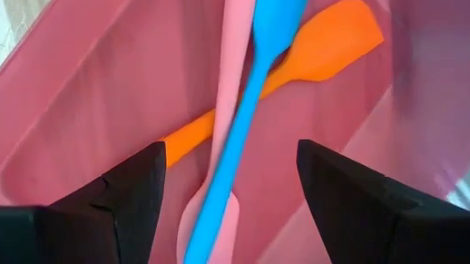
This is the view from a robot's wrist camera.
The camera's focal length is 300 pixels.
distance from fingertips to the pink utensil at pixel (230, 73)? 7.0 cm
